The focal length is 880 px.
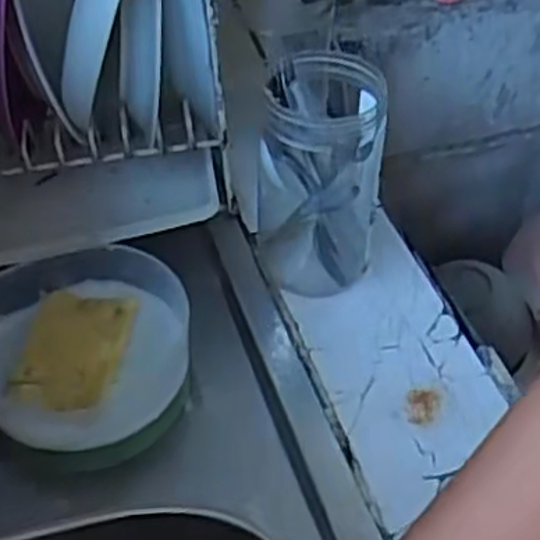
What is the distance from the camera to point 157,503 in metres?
0.588

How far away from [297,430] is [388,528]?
0.091 meters

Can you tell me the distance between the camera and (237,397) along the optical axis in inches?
25.10

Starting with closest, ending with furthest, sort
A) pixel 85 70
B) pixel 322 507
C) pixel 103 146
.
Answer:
1. pixel 322 507
2. pixel 85 70
3. pixel 103 146

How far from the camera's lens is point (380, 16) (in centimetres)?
101.9

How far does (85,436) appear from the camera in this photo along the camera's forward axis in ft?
1.887

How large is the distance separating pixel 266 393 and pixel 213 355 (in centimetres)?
4.8

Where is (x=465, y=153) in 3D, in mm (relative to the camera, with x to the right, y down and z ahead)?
(273, -162, 1209)

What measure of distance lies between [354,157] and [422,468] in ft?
0.703

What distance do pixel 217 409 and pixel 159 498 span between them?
74 mm

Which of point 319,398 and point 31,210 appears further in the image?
point 31,210

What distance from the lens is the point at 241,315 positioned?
67.4cm

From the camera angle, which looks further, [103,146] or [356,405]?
[103,146]

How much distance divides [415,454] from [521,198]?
0.786 m

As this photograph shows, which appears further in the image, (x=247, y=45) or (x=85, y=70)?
(x=247, y=45)

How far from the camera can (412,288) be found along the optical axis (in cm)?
70.1

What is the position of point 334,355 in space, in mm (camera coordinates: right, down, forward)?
(48, 62, 653)

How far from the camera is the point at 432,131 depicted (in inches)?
45.67

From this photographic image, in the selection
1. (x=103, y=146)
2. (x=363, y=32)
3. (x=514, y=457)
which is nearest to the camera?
(x=514, y=457)

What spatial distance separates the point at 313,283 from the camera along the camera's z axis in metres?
0.696

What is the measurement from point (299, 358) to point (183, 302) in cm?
9.6

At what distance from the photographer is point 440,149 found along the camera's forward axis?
1190 millimetres

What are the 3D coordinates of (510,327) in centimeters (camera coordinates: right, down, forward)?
(27.7, 6.6, 101.7)
